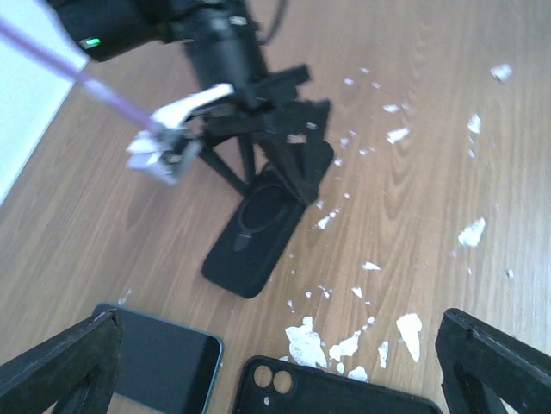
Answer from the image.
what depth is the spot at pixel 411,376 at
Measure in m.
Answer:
The distance between the lens and the spot at pixel 411,376 is 0.248 meters.
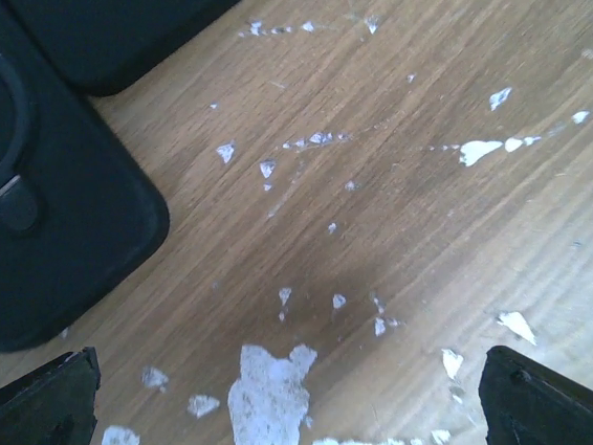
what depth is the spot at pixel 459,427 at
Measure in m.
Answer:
The distance between the lens and the spot at pixel 459,427 is 0.134 meters.
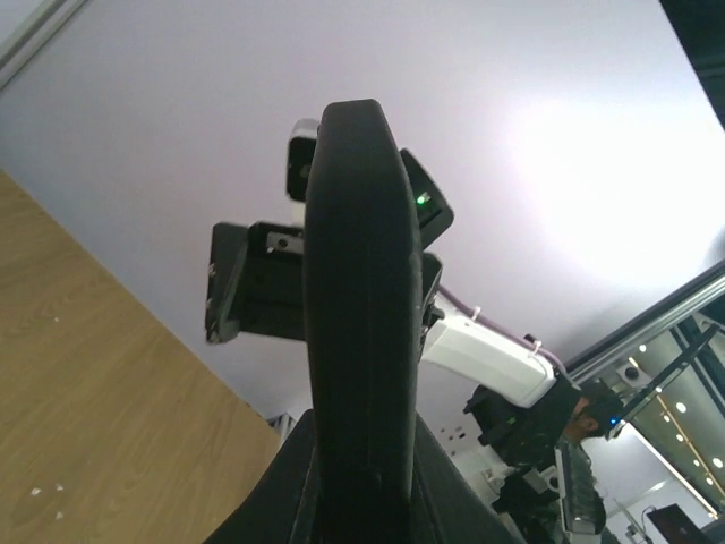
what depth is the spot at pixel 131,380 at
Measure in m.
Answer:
The distance between the lens and the spot at pixel 131,380 is 0.597 meters.
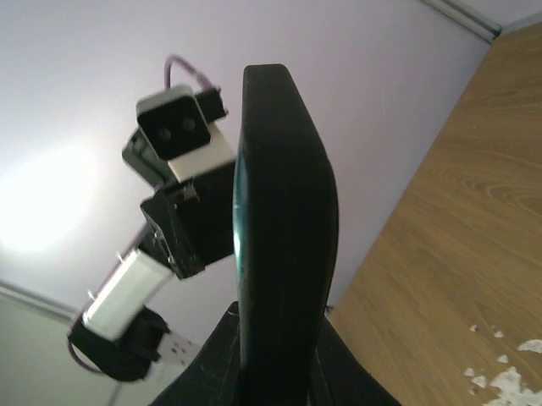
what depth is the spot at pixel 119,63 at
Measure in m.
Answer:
The distance between the lens and the spot at pixel 119,63 is 0.684 meters.
